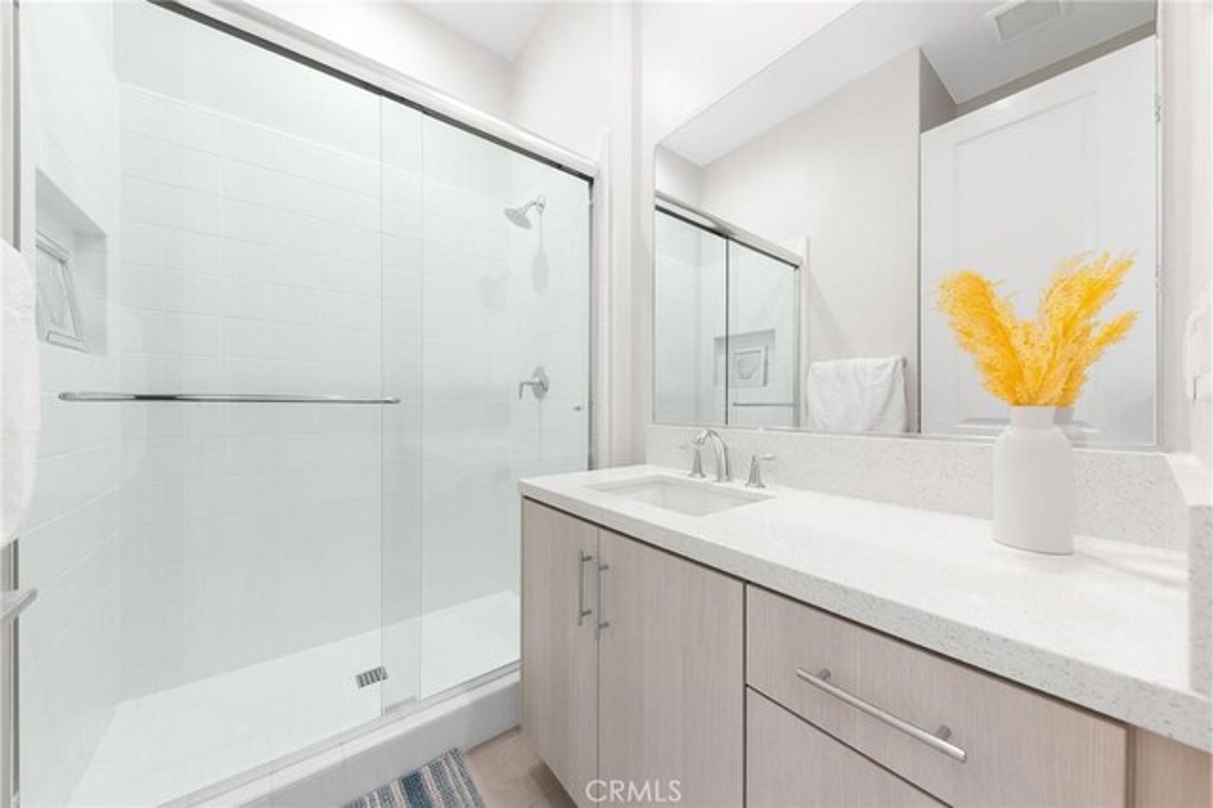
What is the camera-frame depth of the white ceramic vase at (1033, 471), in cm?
62.5
